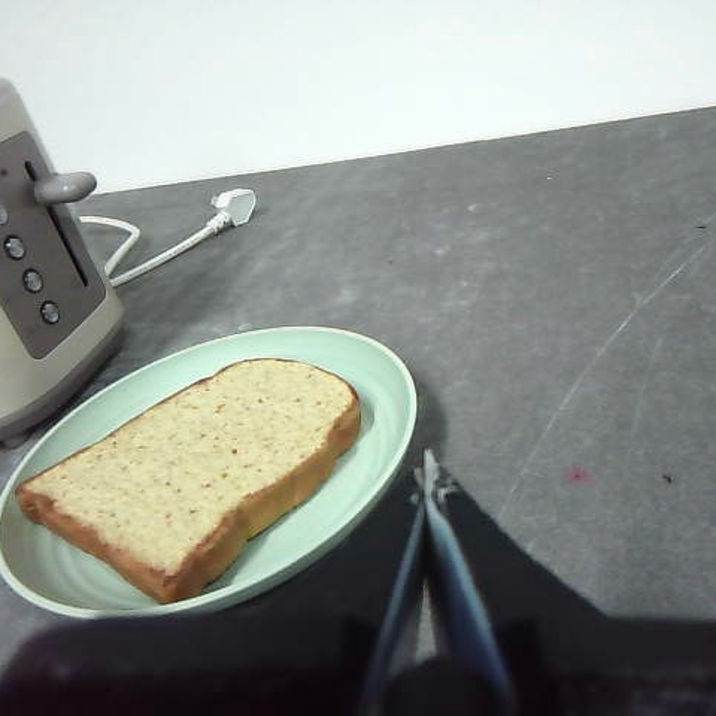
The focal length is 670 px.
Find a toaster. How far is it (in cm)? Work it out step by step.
Pixel: (33, 313)
Edge pixels: (30, 120), (30, 427)
Apparent size = 427 - 120 = 307 px
Actual size ≈ 18.3 cm
Depth = focal length × actual size / apparent size = 670 × 18.3 / 307 = 39.9 cm
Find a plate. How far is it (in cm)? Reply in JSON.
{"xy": [60, 578], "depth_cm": 28.4}
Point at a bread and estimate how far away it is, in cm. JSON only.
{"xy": [166, 498], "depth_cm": 29.9}
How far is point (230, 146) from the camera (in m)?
0.792
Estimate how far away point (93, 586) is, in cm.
27.9
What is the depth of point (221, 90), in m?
0.754
